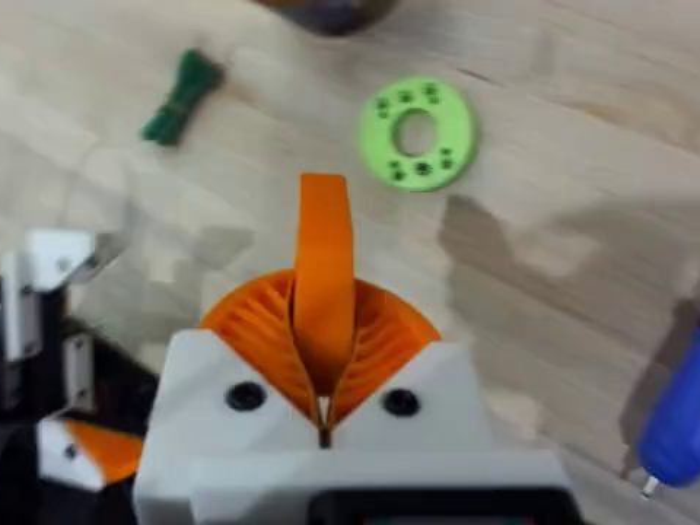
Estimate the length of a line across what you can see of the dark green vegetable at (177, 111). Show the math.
Physical span ≈ 9.1 cm
Edge pixels: (160, 145), (207, 57)
Apparent span = √((207 - 160)² + (145 - 57)²) = 100 px
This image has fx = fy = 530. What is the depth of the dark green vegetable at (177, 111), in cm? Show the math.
Distance from the camera = focal length · physical span / apparent span = 530 · 9.1 / 100 = 48.2 cm
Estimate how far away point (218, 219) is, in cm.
50.4
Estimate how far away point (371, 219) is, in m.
0.448
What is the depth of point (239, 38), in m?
0.486
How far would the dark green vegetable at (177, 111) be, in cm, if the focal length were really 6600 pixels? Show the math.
Distance from the camera = focal length · physical span / apparent span = 6600 · 9.1 / 100 = 600.6 cm
